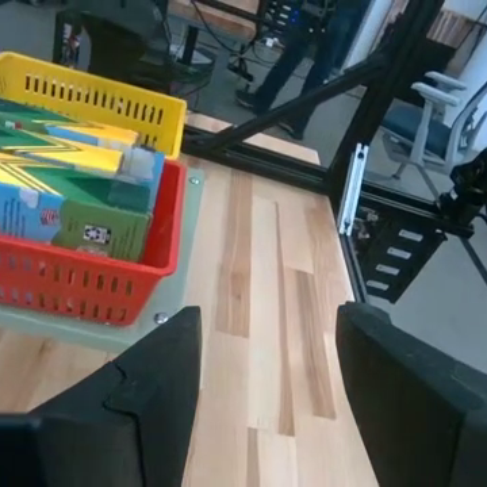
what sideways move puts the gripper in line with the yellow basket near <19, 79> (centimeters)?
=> Roughly 19.0 cm to the left for the yellow basket near <19, 79>.
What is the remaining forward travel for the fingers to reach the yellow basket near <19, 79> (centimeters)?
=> 29.1 cm along the approach axis.
